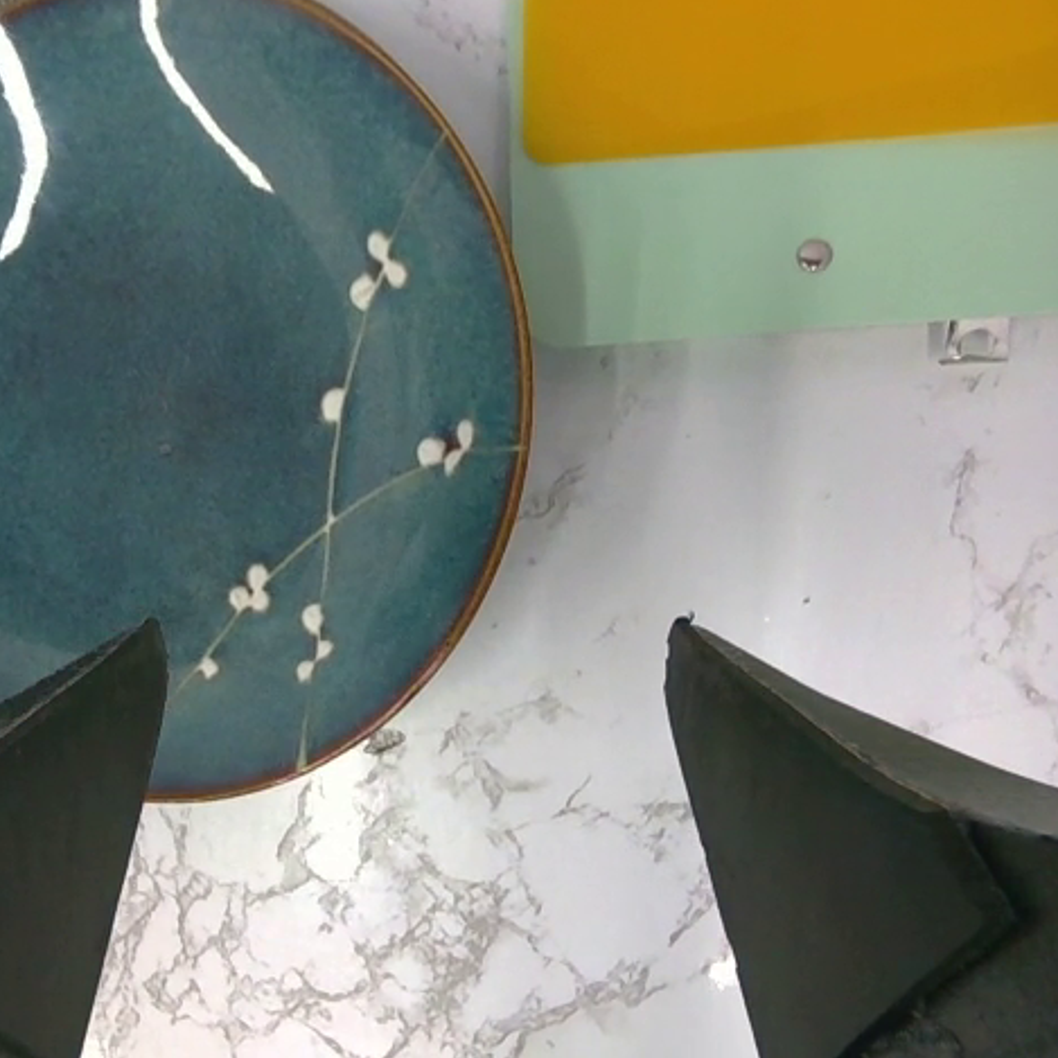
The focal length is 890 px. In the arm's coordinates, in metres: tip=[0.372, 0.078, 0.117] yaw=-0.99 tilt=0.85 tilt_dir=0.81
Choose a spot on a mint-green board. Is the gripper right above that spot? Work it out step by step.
Mint-green board: pixel (982, 224)
Spot straight below the gripper: (479, 601)
Offset right in the image ~ 0.114 m
Offset up in the image ~ 0.088 m
Image right, in the arm's axes = (cos(yaw), sin(yaw)) = (cos(-0.99), sin(-0.99)) = (0.549, -0.836)
Image up, in the arm's axes = (-sin(yaw), cos(yaw)) = (0.836, 0.549)
Move = offset right * image right + offset up * image up = 0.114 * (0.549, -0.836) + 0.088 * (0.836, 0.549) = (0.136, -0.047) m
New position = tip + move = (0.372, 0.078) + (0.136, -0.047) = (0.508, 0.031) m
Length of the move = sqrt(0.136**2 + (-0.047)**2) = 0.144 m
Lined up (within 0.02 m)? 0.144 >= 0.02, so no
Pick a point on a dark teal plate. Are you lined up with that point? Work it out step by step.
Dark teal plate: pixel (170, 337)
Spot straight below the gripper: (479, 601)
Offset right in the image ~ -0.091 m
Offset up in the image ~ 0.069 m
Image right, in the arm's axes = (cos(yaw), sin(yaw)) = (cos(-0.99), sin(-0.99)) = (0.549, -0.836)
Image up, in the arm's axes = (-sin(yaw), cos(yaw)) = (0.836, 0.549)
Move = offset right * image right + offset up * image up = -0.091 * (0.549, -0.836) + 0.069 * (0.836, 0.549) = (0.008, 0.114) m
New position = tip + move = (0.372, 0.078) + (0.008, 0.114) = (0.380, 0.192) m
Length of the move = sqrt(0.008**2 + 0.114**2) = 0.114 m
Lined up (within 0.02 m)? 0.114 >= 0.02, so no
